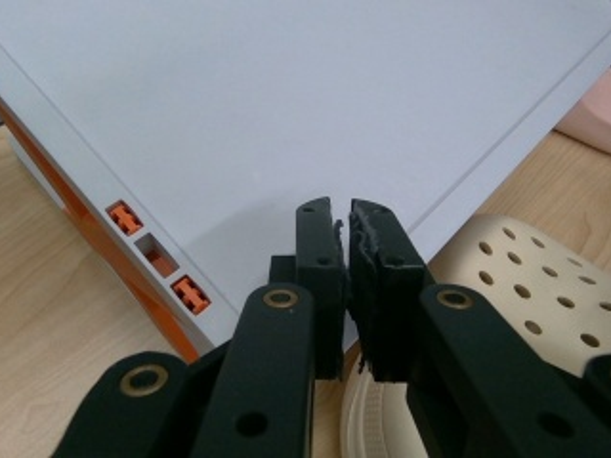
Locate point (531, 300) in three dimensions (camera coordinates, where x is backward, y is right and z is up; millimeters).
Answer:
(-236, 129, -41)

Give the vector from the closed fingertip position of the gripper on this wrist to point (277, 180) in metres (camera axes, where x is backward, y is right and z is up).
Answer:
(-0.008, -0.016, 0.016)

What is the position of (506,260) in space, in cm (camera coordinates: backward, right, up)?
(-24.8, 12.0, -1.9)

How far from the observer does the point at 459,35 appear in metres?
0.163

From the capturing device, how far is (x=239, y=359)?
0.194ft

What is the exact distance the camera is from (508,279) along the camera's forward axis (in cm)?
24.2

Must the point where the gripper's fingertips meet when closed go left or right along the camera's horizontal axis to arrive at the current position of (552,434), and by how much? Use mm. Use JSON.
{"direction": "right", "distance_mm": 21}

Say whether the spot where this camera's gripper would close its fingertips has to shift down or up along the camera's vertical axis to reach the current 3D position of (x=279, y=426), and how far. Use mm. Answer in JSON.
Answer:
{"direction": "down", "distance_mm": 21}

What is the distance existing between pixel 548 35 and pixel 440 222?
0.114 metres

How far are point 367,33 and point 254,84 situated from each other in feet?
0.168

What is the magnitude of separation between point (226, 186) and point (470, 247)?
18.0 centimetres

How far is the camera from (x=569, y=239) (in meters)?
0.348

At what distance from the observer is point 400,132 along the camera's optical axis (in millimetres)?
135

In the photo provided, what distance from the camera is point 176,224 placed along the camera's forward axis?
0.107 m

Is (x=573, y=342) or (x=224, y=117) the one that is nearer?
(x=224, y=117)

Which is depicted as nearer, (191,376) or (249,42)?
(191,376)

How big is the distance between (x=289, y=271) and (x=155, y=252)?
4.1cm

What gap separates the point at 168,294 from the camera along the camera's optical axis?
9.8cm

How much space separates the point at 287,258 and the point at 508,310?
7.44 inches

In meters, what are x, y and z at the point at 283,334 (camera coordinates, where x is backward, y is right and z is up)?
(-0.064, -0.003, -0.016)

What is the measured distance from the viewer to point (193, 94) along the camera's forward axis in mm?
127

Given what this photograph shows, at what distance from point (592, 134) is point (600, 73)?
0.271 m

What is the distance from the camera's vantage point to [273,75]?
0.446ft

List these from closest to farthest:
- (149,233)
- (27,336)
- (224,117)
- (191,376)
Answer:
(191,376)
(149,233)
(224,117)
(27,336)

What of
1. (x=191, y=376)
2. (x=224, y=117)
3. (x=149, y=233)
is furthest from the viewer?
(x=224, y=117)

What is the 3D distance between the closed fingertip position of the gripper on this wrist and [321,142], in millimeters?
33
